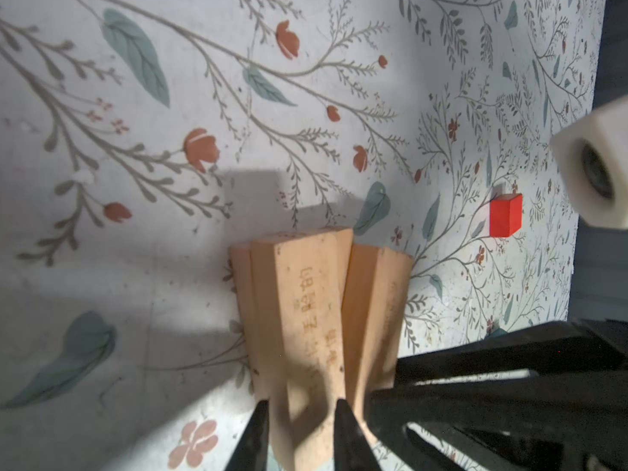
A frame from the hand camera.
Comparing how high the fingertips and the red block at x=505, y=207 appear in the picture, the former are lower.
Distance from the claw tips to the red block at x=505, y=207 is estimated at 239 millimeters.
